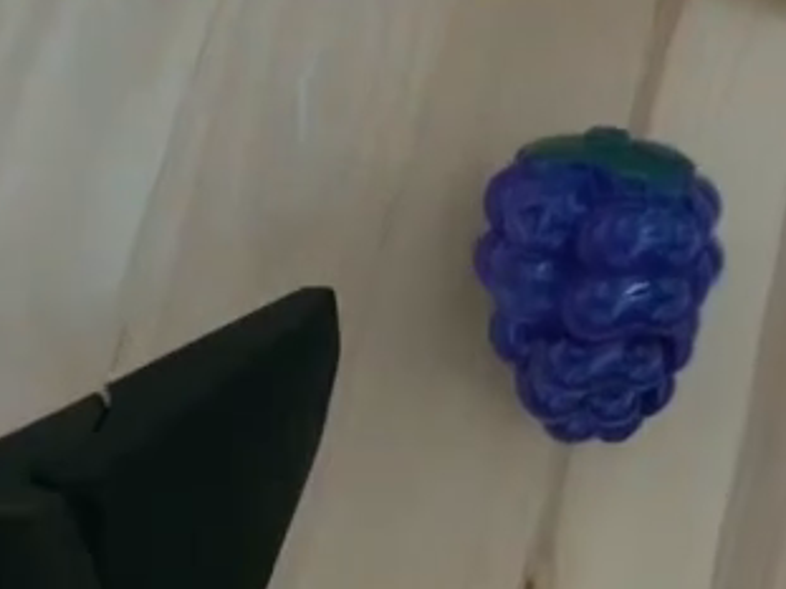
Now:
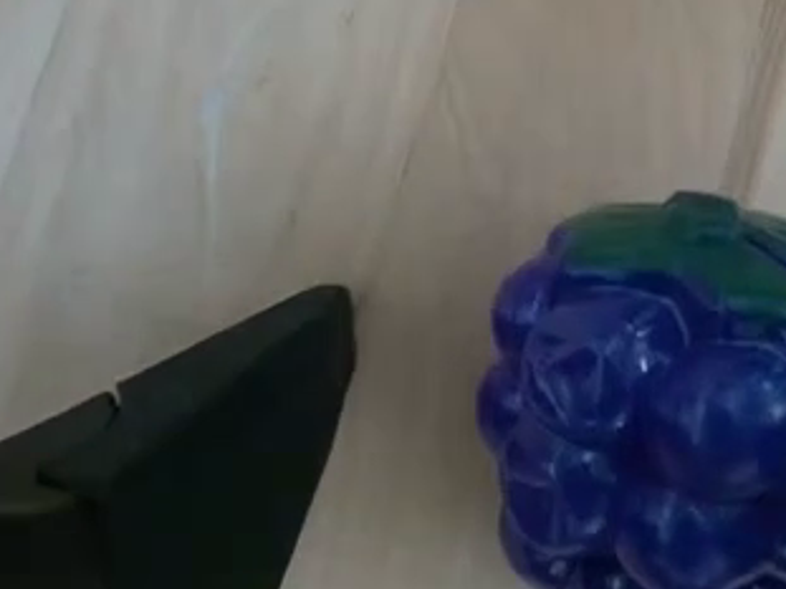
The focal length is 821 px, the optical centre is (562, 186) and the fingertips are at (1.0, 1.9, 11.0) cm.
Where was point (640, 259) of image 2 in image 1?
[571, 157]
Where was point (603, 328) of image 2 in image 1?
[550, 190]
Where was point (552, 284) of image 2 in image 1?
[520, 174]
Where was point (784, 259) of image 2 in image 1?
[653, 156]
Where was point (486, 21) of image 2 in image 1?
[470, 31]
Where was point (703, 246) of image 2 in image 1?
[607, 150]
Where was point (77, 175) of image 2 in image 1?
[218, 126]
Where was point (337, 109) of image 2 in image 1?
[377, 86]
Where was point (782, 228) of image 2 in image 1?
[655, 144]
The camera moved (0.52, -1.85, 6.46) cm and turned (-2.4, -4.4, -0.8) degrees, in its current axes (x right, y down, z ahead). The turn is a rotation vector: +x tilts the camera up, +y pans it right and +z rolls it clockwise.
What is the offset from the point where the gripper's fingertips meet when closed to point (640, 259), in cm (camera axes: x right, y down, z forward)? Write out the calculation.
Same point in image 1: (571, 157)
Lens distortion: small
Corrected for the turn = (571, 157) rotated by (2.4, 4.4, 0.8) degrees = (635, 123)
Disparity in y = 123 - 259 = -136 px
Pixels from centre = 123 - 186 = -63 px
Depth = (focal length × move down - pixels from centre × move ahead) / disparity = (821 × (-1.85) - (-63) × 6.46) / (-136) = (-1518.85 - (-406.98)) / (-136) = -1111.87 / (-136) = 8.2 cm
Right of the camera = (x - centre x) × depth / focal length = (640 - 562) × 8.2 / 821 = 0.8 cm
Down from the camera = (y - centre y) × depth / focal length = (259 - 186) × 8.2 / 821 = 0.7 cm
Offset = (right, down, depth) - fingertips = (0.8, 0.7, 8.2) - (1.0, 1.9, 11.0) = (-0.2, -1.2, -2.8) cm
Between the fingers? no
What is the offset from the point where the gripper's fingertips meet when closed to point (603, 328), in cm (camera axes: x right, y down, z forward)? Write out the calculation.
Same point in image 1: (550, 190)
Lens distortion: small
Corrected for the turn = (550, 190) rotated by (2.4, 4.4, 0.8) degrees = (613, 156)
Disparity in y = 156 - 328 = -172 px
Pixels from centre = 156 - 186 = -30 px
Depth = (focal length × move down - pixels from centre × move ahead) / disparity = (821 × (-1.85) - (-30) × 6.46) / (-172) = (-1518.85 - (-193.8)) / (-172) = -1325.05 / (-172) = 7.7 cm
Right of the camera = (x - centre x) × depth / focal length = (603 - 562) × 7.7 / 821 = 0.4 cm
Down from the camera = (y - centre y) × depth / focal length = (328 - 186) × 7.7 / 821 = 1.3 cm
Offset = (right, down, depth) - fingertips = (0.4, 1.3, 7.7) - (1.0, 1.9, 11.0) = (-0.6, -0.6, -3.3) cm
Between the fingers? maybe
